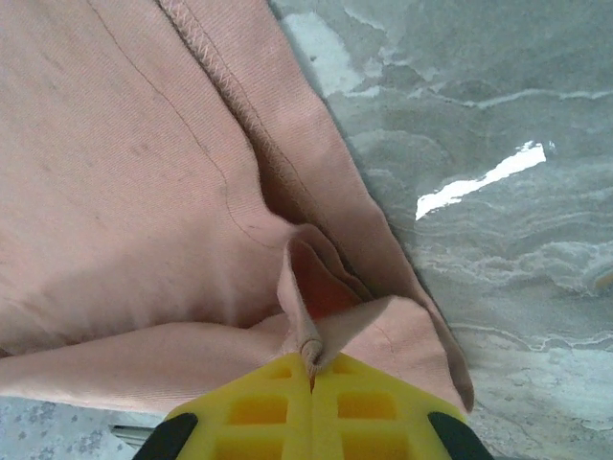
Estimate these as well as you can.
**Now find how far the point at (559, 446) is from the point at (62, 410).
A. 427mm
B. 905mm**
B

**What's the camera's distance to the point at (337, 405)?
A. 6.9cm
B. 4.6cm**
A

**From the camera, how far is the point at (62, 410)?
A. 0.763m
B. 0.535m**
A

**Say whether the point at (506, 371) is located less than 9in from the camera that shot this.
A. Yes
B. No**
A

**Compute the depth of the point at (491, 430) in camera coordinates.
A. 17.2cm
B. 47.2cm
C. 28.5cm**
A

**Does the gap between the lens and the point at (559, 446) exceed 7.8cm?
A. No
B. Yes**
B

